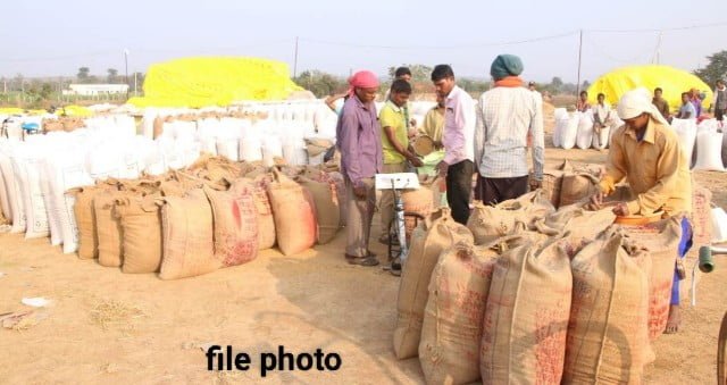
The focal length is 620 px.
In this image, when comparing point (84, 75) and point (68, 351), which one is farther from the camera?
point (84, 75)

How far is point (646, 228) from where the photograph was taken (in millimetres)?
3240

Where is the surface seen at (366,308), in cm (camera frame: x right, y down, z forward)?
(2, 74, 394)

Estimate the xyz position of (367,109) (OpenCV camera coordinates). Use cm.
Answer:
(3, -62, 464)

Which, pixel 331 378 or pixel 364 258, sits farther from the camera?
pixel 364 258

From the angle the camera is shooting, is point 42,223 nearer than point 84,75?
Yes

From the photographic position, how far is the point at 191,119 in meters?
10.1

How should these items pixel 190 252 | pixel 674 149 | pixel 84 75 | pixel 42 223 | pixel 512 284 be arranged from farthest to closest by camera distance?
pixel 84 75, pixel 42 223, pixel 190 252, pixel 674 149, pixel 512 284

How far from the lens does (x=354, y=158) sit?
460 cm

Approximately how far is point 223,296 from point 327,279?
2.50 ft

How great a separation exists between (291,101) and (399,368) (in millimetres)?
15779

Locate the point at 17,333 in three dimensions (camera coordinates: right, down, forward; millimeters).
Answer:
(-2025, 825, 3613)

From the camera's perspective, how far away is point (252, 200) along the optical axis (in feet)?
16.0

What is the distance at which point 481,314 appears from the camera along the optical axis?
2795 mm

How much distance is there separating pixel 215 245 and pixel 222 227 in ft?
0.52

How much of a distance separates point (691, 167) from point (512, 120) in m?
7.56

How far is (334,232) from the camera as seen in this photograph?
5.45 metres

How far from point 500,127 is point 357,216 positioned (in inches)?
52.6

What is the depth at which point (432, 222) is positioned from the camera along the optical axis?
10.8 ft

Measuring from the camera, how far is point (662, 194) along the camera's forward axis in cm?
333

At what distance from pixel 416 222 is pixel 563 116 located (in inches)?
380

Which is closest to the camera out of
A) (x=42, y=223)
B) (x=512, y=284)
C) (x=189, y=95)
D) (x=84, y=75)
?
(x=512, y=284)

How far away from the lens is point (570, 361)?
2.67 m
